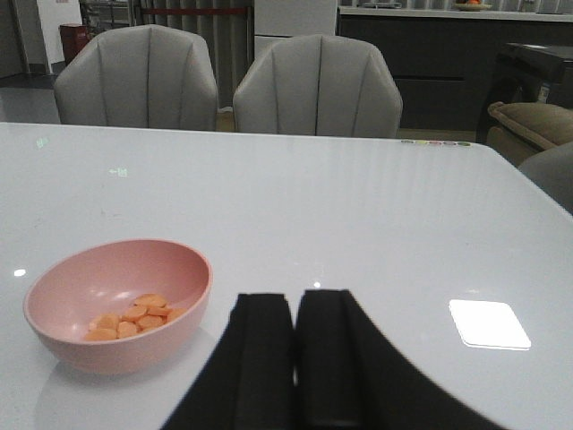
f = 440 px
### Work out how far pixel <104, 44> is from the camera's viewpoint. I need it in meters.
Around 1.324 m.

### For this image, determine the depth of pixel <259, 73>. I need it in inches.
Around 49.3 in.

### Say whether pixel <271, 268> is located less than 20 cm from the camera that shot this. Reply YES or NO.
NO.

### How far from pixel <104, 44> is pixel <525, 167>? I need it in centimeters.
Around 117.8 cm.

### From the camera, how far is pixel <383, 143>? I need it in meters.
Around 0.865 m.

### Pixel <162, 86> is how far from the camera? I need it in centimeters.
Around 135.2 cm.

